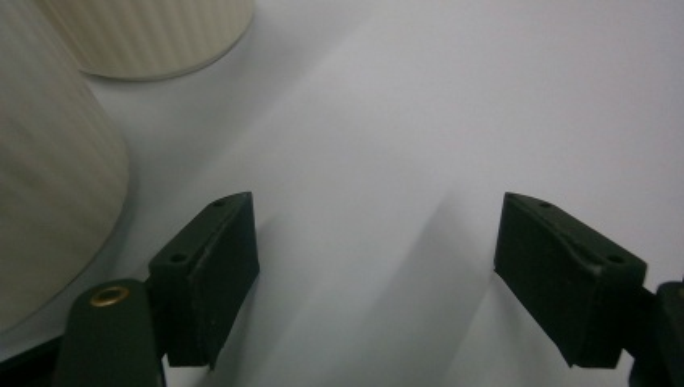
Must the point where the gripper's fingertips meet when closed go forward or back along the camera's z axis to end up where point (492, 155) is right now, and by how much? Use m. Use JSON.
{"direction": "forward", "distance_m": 0.022}

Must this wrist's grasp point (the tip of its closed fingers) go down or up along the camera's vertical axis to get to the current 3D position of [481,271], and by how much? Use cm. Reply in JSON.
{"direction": "down", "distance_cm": 1.8}

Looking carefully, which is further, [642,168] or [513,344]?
[642,168]

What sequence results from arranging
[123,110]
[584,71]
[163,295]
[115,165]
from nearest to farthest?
[163,295]
[115,165]
[123,110]
[584,71]

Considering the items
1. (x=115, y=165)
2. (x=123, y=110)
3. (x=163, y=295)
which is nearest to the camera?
(x=163, y=295)

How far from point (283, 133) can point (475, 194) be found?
7.4 centimetres

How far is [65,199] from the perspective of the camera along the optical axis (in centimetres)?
8.2

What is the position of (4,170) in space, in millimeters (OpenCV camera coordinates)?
(-64, -5, 66)

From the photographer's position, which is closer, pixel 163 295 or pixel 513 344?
pixel 163 295

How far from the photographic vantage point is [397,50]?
0.158m

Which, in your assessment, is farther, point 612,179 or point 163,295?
point 612,179

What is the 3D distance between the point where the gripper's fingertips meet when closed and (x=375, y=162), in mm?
24

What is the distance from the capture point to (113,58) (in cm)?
11.9

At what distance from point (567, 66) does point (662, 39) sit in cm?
6.4

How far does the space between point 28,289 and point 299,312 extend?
66 millimetres

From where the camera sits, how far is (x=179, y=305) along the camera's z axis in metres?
0.061

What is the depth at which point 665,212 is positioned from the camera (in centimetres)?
13.0

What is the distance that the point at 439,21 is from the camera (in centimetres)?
17.1

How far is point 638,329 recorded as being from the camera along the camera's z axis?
65mm

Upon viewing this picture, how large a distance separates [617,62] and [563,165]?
0.078 m

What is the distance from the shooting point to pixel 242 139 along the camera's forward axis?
128mm

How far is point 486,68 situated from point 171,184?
0.459 feet

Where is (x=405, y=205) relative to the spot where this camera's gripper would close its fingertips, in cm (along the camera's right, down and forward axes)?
(1.2, -0.3, 0.8)

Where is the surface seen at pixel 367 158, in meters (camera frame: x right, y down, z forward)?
(0.009, -0.013, 0.129)

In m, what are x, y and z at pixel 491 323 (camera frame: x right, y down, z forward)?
(0.045, 0.039, 0.105)

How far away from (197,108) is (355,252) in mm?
80

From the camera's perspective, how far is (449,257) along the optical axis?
0.374 ft
